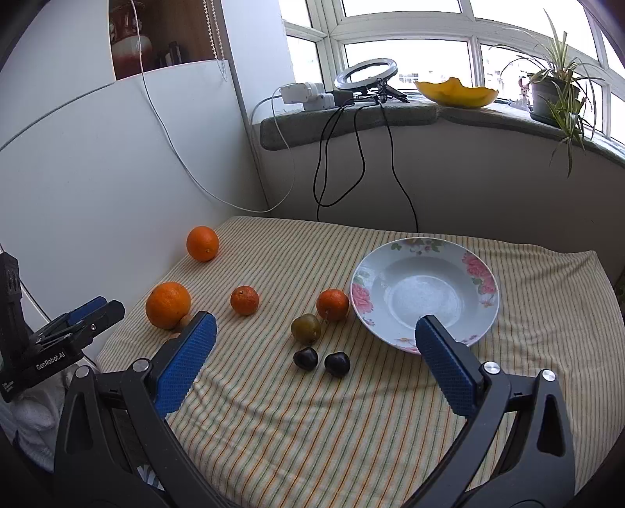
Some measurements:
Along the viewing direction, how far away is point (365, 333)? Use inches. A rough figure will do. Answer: Its depth is about 10 in.
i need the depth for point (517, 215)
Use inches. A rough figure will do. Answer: Its depth is about 15 in.
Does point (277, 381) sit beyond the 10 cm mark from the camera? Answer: yes
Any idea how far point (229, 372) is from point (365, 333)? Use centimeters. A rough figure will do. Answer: 16 cm or so.
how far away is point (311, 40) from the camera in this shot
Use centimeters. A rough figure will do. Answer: 83 cm or so.
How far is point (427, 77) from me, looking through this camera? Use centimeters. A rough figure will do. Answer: I'd say 86 cm.
